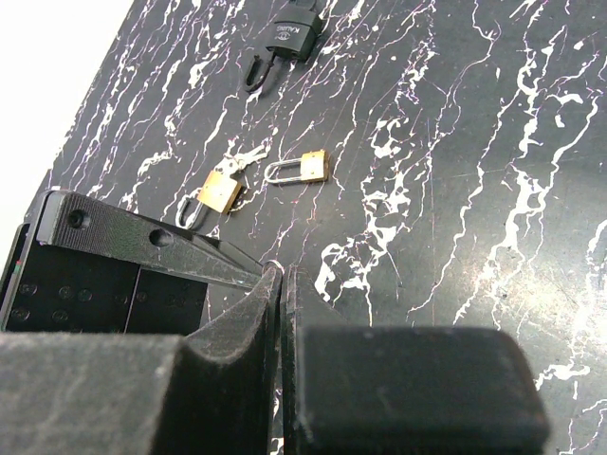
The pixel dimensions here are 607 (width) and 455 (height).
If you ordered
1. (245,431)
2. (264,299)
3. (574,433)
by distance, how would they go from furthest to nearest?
(264,299), (245,431), (574,433)

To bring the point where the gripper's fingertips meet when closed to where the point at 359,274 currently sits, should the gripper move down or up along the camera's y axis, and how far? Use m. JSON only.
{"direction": "down", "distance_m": 0.022}

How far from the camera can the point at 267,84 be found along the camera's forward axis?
1.477 feet

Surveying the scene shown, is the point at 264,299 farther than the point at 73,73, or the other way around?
the point at 73,73

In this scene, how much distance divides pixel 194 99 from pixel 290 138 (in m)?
0.183

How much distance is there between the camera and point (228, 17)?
520 mm

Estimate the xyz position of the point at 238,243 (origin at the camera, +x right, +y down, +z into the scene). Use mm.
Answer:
(-72, 13, 408)

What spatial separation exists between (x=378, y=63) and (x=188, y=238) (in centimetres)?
28.9

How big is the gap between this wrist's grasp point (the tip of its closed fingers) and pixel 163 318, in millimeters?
88

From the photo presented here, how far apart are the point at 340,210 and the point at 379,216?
39mm

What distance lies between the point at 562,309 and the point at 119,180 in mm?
545

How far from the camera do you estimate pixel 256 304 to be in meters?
0.099

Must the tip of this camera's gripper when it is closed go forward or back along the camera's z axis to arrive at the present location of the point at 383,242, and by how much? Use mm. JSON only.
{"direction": "forward", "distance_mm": 183}

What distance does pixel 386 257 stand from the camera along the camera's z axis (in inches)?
12.90

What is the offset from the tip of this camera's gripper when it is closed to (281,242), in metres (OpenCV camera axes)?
(-0.015, -0.005, 0.233)

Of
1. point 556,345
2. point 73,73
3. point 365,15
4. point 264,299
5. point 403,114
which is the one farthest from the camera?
point 73,73

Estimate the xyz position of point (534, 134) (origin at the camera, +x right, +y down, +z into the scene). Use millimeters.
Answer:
(185, -78, 297)

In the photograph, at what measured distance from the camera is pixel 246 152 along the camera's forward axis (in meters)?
0.437

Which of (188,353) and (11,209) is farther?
(11,209)

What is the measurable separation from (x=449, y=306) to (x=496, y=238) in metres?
0.065

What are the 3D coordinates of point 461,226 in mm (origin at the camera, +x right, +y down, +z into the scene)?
(129, -4, 305)

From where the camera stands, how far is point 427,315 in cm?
30.0

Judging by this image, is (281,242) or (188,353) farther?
(281,242)

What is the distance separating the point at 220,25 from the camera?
0.524m

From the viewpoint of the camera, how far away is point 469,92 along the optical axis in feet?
1.085

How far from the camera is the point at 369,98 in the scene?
378 millimetres

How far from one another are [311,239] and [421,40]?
226 mm
